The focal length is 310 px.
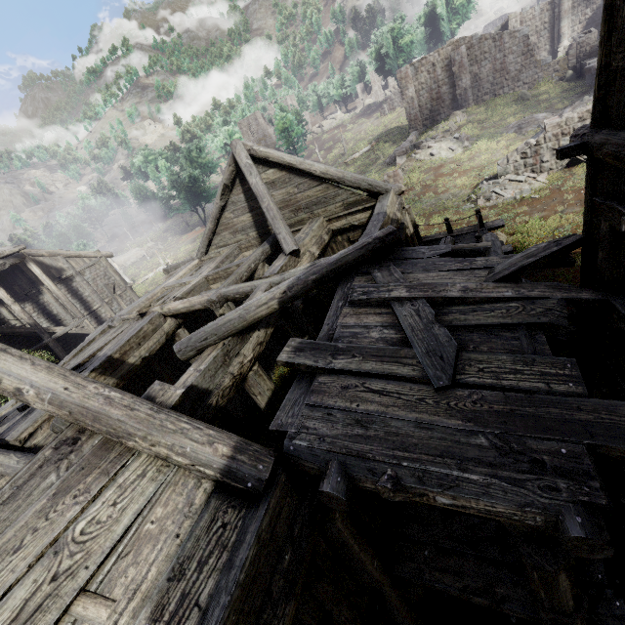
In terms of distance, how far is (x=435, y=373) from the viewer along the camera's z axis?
346 centimetres

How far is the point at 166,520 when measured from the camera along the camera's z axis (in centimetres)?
279

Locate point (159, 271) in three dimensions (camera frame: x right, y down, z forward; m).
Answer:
(-20.45, -5.42, 41.81)

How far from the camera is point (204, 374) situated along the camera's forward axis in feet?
17.9

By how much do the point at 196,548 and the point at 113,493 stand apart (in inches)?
37.2

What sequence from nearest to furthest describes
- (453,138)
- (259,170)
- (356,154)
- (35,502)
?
1. (35,502)
2. (259,170)
3. (453,138)
4. (356,154)

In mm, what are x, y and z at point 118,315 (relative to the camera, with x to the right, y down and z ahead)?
(-6610, 117, 10656)

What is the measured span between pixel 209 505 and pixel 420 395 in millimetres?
2331

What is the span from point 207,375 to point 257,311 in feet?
4.79

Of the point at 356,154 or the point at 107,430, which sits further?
the point at 356,154

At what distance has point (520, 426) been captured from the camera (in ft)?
9.40

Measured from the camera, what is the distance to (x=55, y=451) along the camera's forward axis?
125 inches

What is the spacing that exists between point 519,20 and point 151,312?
155 feet

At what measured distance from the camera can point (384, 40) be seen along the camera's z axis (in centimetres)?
5362

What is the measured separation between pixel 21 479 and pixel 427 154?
2905cm

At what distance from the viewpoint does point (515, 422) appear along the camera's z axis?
9.53ft

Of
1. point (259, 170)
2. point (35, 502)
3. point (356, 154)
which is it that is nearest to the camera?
point (35, 502)

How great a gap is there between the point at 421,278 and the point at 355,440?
3165mm

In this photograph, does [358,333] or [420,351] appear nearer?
[420,351]

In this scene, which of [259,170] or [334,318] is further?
[259,170]

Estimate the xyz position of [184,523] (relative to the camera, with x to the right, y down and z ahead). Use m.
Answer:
(-1.14, 1.88, 2.78)

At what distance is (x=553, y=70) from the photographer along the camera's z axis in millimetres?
28109

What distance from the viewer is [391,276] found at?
214 inches
